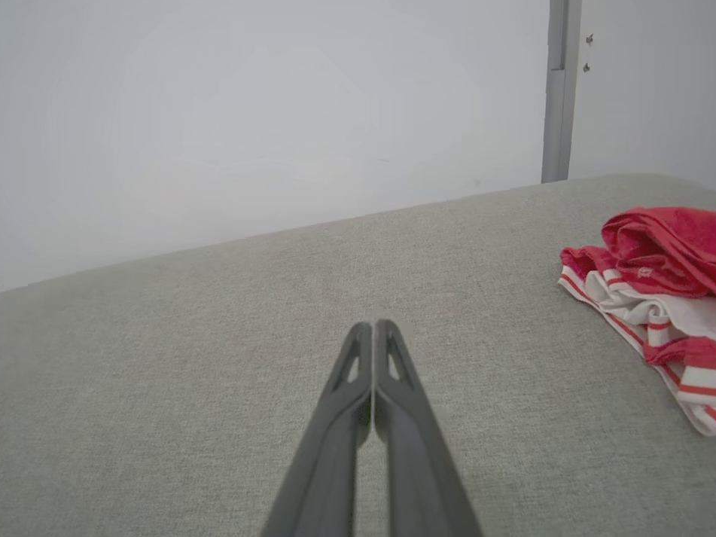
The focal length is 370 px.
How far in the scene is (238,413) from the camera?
23.9cm

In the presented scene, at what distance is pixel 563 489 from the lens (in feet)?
0.550

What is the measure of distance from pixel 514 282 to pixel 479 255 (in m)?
0.047

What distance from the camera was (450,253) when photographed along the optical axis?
13.04 inches

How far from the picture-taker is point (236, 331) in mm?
305

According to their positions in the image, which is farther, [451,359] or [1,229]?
[1,229]

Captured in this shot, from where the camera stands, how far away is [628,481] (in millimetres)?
164

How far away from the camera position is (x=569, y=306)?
0.251 m

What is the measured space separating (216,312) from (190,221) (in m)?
0.377

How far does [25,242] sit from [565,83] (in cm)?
94.6

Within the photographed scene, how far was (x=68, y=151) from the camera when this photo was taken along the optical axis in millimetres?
574

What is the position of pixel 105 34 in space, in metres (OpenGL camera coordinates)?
(-0.340, 0.315, -0.485)

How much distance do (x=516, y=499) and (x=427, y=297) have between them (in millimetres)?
146

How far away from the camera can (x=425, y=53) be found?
519 millimetres

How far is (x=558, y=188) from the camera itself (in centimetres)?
40.1

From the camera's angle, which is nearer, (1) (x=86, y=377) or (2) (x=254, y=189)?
(1) (x=86, y=377)

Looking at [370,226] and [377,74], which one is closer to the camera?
[370,226]

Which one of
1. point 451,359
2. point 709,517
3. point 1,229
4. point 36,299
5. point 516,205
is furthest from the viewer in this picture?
point 1,229

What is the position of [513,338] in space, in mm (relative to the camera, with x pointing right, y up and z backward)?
(101, -46, -239)

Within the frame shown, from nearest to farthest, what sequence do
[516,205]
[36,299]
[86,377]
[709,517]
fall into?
1. [709,517]
2. [86,377]
3. [516,205]
4. [36,299]

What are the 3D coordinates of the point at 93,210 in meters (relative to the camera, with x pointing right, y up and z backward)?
(-0.451, 0.099, -0.629)

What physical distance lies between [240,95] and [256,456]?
1.662 feet

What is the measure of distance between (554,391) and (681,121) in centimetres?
66.7
